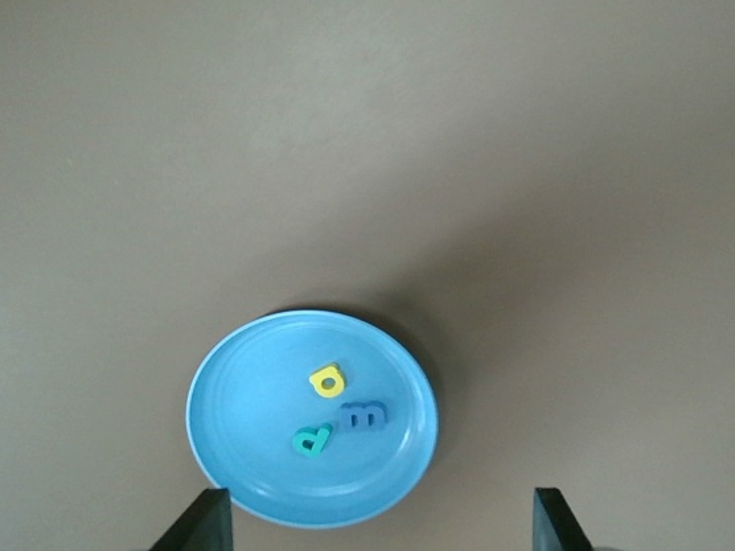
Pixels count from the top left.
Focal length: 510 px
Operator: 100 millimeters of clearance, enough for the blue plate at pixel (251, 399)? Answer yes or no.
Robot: No.
